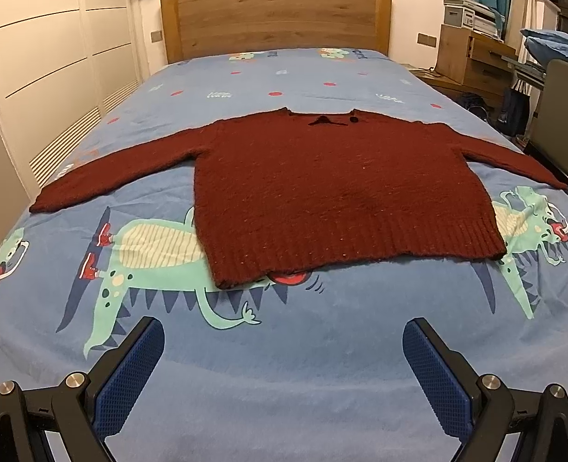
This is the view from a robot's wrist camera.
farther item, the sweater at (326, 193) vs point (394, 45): point (394, 45)
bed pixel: (280, 410)
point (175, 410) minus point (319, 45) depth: -1394 millimeters
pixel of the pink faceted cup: not in frame
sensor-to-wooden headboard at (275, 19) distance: 1469 millimeters
